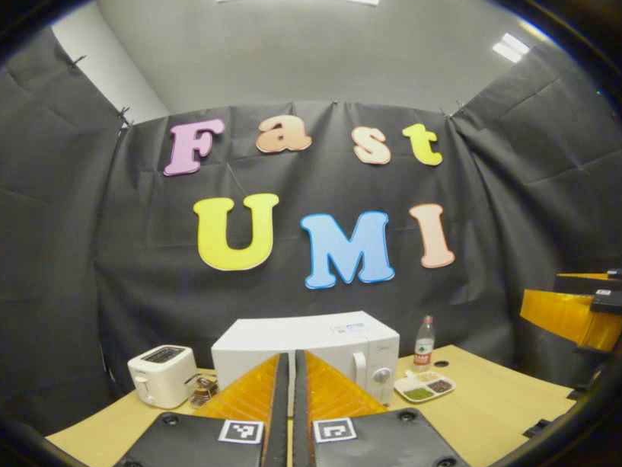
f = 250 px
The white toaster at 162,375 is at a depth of 44.7 cm.
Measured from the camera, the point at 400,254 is 96.1 cm away.
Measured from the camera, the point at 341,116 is 114.1 cm away.
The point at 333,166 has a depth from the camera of 104.7 cm.
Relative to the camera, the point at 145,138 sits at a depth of 100.7 cm.
